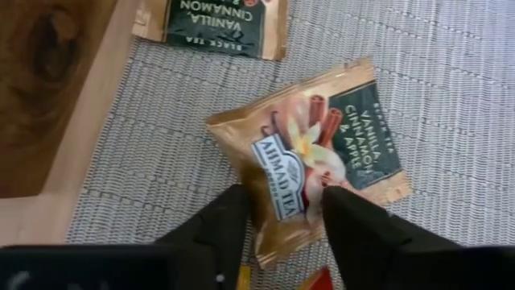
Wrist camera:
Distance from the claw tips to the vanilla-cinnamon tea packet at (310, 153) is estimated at 0.019 m.
